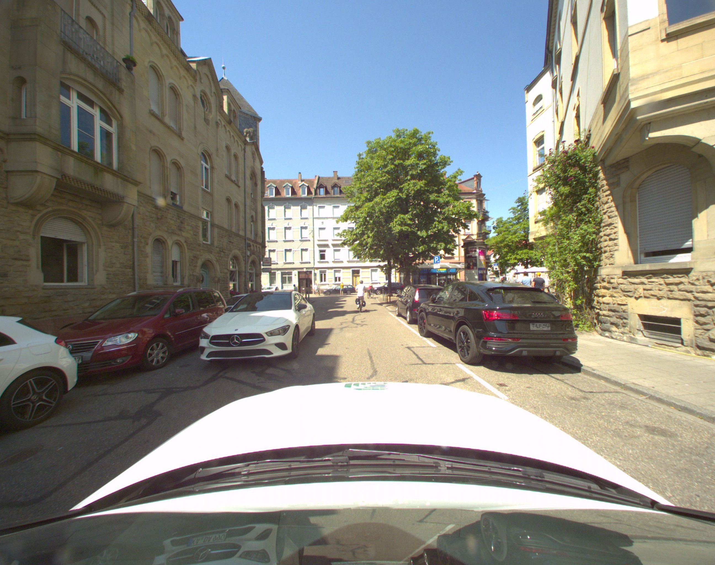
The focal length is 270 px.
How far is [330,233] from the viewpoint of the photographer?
43676 mm

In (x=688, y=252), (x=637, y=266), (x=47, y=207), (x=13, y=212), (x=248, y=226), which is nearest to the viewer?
(x=688, y=252)

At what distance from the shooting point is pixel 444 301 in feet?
21.5

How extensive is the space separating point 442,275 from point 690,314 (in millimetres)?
19991

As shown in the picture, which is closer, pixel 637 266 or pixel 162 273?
pixel 637 266

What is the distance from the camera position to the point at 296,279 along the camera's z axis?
142 ft

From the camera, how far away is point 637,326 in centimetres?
613

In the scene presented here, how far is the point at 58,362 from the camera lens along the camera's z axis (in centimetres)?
347

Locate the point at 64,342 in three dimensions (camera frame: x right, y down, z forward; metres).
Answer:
(-4.17, 0.85, 3.75)

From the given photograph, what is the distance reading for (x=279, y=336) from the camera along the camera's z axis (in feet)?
16.7

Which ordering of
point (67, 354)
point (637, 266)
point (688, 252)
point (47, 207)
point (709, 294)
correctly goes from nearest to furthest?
point (67, 354) < point (709, 294) < point (688, 252) < point (637, 266) < point (47, 207)

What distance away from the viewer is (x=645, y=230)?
6133 millimetres

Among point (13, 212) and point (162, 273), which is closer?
point (13, 212)

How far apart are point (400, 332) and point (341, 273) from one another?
35.5 metres

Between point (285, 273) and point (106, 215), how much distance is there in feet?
113

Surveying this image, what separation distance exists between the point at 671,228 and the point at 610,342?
265 cm

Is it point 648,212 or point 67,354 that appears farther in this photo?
point 648,212

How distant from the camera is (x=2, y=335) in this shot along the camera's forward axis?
10.4 feet

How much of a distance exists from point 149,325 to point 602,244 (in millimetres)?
10683

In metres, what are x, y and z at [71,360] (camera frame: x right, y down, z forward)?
(-4.04, 1.09, 3.72)

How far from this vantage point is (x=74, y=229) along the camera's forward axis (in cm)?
845

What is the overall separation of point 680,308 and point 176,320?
1047 cm

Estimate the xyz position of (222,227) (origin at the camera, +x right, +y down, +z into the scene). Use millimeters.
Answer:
(-9196, -3465, 17563)
